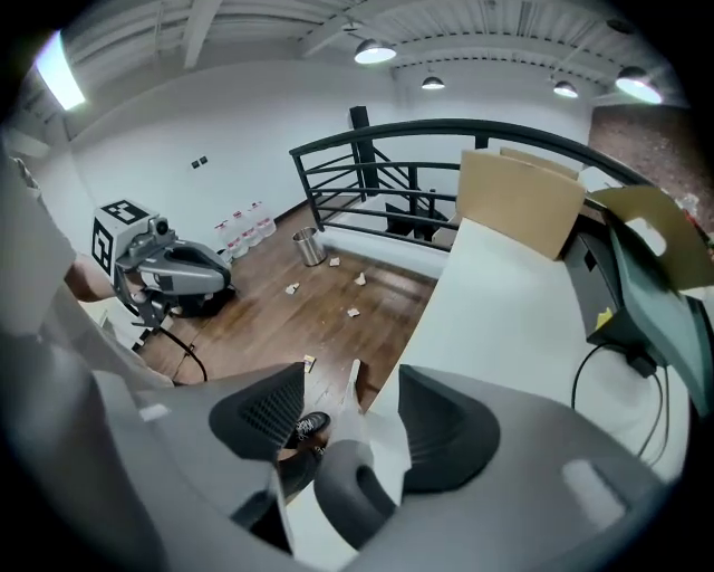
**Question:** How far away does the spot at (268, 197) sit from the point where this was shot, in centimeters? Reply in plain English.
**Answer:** About 238 centimetres.

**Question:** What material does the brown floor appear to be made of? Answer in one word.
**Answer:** Wood

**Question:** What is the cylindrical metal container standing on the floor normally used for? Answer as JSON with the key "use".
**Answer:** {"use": "holding trash"}

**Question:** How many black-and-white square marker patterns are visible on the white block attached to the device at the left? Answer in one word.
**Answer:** Two

